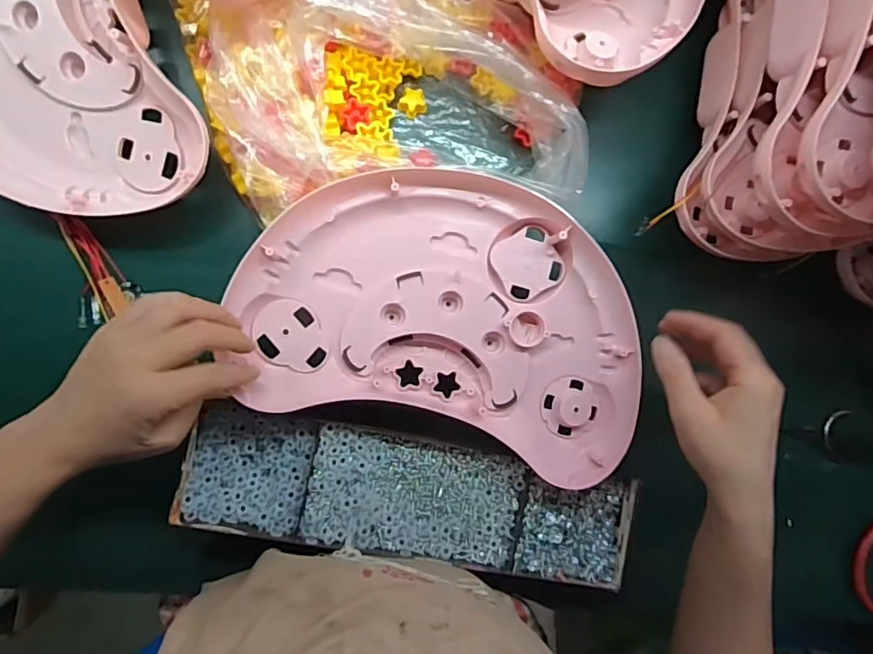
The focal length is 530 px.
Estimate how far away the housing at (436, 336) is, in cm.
44.7
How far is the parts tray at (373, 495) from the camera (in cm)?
46.2
